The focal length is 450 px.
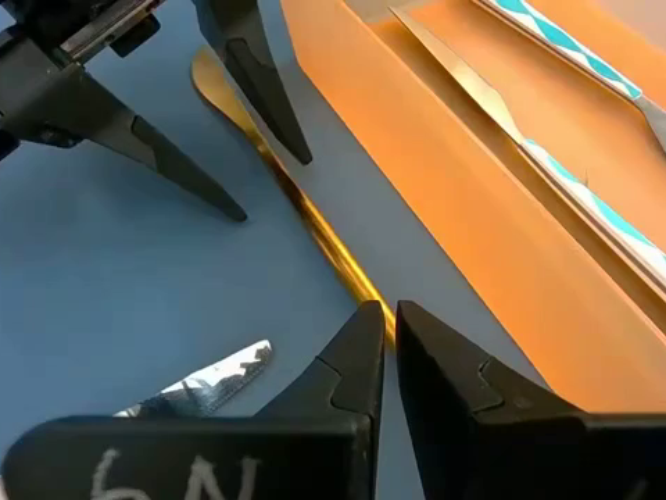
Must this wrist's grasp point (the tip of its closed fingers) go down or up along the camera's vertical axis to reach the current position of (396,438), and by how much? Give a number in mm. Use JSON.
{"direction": "down", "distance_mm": 42}

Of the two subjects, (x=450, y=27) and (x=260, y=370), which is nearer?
(x=260, y=370)

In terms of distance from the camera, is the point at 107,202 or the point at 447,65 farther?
the point at 447,65

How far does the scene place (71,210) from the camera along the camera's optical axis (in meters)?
0.194

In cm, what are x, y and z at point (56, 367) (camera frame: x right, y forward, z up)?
(-9.6, 15.9, -4.1)

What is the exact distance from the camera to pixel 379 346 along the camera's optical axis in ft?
0.263

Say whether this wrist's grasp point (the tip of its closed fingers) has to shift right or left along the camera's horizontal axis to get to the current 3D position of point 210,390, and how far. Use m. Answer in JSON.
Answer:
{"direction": "left", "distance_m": 0.056}

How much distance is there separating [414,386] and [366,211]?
10.8 cm

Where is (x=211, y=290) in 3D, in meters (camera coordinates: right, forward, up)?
(-0.045, 0.172, -0.015)

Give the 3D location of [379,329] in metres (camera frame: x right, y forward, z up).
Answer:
(0.009, 0.088, -0.015)

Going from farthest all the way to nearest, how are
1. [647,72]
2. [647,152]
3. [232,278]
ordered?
[647,72], [647,152], [232,278]

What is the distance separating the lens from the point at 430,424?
0.077 metres

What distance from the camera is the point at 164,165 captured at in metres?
0.167

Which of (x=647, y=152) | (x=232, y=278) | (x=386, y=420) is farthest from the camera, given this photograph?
(x=647, y=152)

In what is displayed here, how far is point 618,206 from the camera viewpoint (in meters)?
0.180

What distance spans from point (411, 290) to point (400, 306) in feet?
0.223

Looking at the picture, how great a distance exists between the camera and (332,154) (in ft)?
0.663

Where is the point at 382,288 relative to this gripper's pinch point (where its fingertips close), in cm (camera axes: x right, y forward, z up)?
(0.3, 6.0, 0.3)

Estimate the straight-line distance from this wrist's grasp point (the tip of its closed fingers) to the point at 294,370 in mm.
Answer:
59

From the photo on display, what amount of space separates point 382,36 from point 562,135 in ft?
0.353

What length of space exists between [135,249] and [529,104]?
0.188 metres

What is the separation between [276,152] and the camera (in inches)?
8.01

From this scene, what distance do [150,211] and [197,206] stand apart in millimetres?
20

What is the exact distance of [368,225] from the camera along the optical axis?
18.3 cm

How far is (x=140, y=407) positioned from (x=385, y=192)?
12.1 cm

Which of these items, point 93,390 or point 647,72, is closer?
point 93,390

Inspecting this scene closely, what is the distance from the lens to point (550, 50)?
8.75 inches
